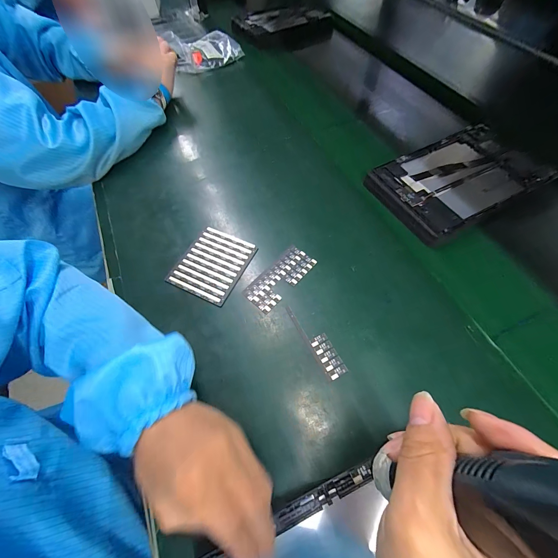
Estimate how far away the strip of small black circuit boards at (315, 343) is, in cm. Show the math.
Endpoints: (287, 306), (335, 380)
True span ≈ 10.3 cm
Span in the image = sqrt((335 - 287)^2 + (380 - 306)^2) = 88 px
Focal length ≈ 270 px
Distance from the camera = focal length * true span / span in the image = 270 * 10.3 / 88 = 31.6 cm
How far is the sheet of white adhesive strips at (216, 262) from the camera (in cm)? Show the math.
Endpoints: (230, 234), (192, 294)
True span ≈ 9.6 cm
Span in the image = sqrt((230 - 192)^2 + (294 - 234)^2) = 71 px
Distance from the camera = focal length * true span / span in the image = 270 * 9.6 / 71 = 36.5 cm
